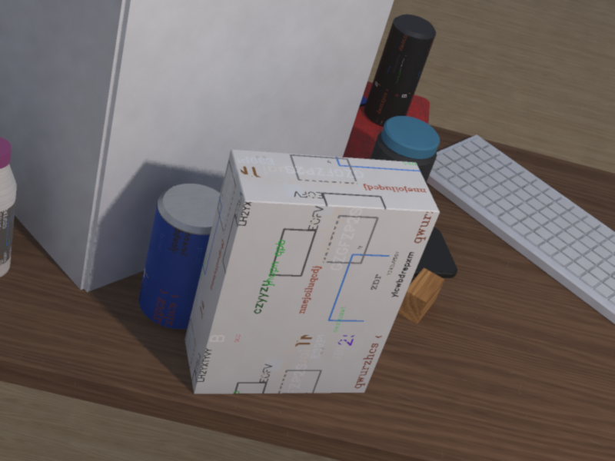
Is the box @ (x=305, y=272) less than 400mm from the camera? (Y/N) Answer: N
Is the block @ (x=420, y=295) further back in the scene than the can @ (x=400, y=68)? (Y/N) Answer: N
I need the actual distance from the can @ (x=400, y=68) to the block @ (x=420, y=295), not the on-screen one. Answer in mm. Answer: around 339mm
Check which of point (x=179, y=430) and the keyboard @ (x=530, y=219) is farther from the camera. Answer: point (x=179, y=430)
Tell which is farther away: point (x=257, y=121) or point (x=264, y=449). Answer: point (x=264, y=449)
